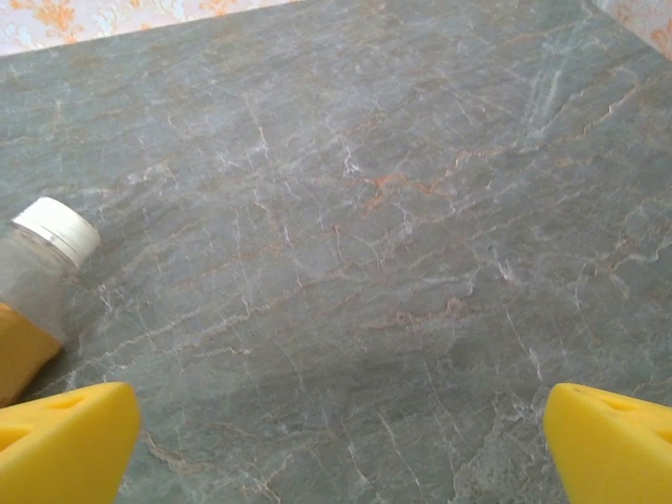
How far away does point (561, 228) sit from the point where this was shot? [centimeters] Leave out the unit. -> 19
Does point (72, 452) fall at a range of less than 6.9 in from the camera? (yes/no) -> Yes
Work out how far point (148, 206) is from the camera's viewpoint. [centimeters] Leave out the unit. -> 23
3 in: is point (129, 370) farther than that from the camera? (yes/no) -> Yes
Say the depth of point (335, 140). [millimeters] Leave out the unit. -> 251
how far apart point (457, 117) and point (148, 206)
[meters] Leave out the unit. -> 0.19
